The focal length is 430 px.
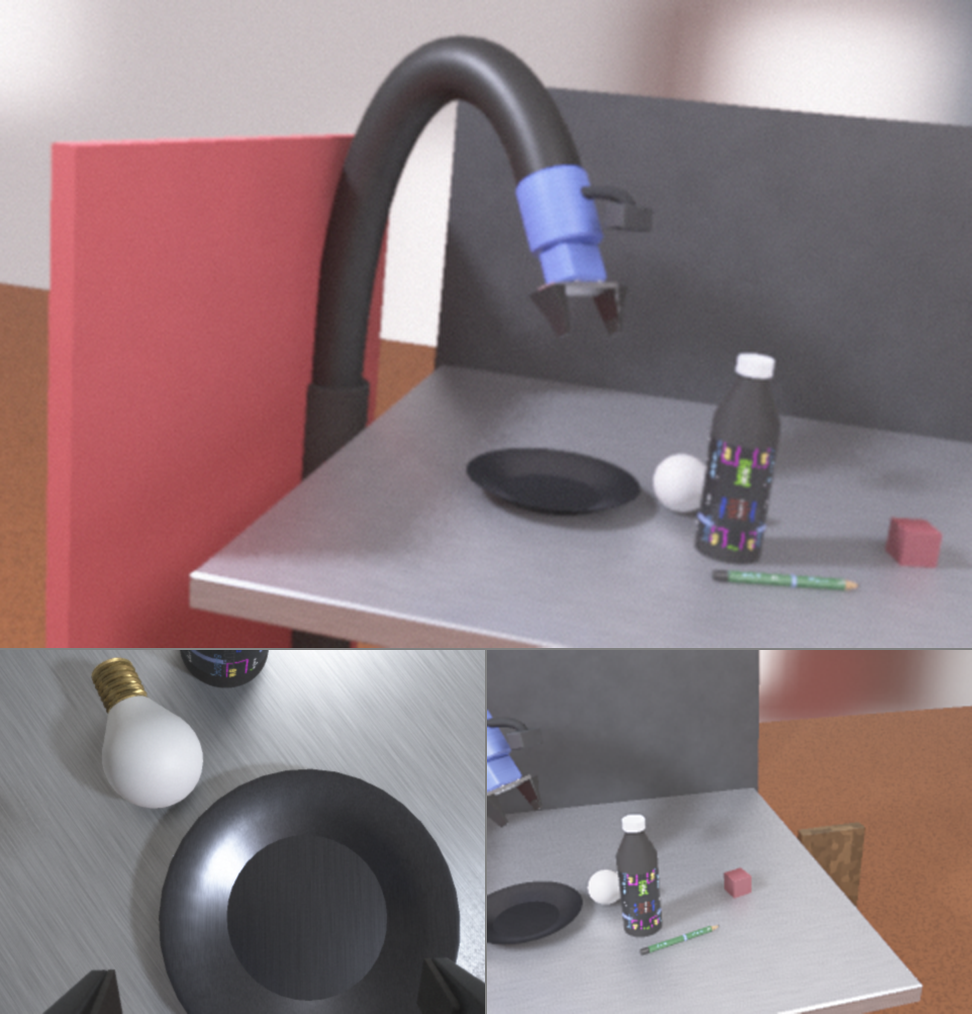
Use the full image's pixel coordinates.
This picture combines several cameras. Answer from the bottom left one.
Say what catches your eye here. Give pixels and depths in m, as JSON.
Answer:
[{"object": "plate", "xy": [305, 900], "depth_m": 0.262}, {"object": "bulb", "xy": [143, 741], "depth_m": 0.218}]

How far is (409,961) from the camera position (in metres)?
0.253

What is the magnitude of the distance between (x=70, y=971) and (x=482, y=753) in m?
0.299

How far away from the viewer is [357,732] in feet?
0.937

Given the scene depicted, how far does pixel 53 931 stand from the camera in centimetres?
25.5

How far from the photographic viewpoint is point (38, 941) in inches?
9.99

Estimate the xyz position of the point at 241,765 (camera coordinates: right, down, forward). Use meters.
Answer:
(-0.001, -0.043, 0.277)

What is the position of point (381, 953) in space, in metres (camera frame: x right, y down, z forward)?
(0.085, 0.074, 0.260)

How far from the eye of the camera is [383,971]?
25.6 centimetres

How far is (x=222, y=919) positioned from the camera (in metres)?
0.257

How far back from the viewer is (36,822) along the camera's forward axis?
0.867ft

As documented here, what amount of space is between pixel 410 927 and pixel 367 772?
102 mm

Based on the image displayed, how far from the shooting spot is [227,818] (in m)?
0.255

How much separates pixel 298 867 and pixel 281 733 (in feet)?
0.293

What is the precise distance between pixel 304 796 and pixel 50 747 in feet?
0.530
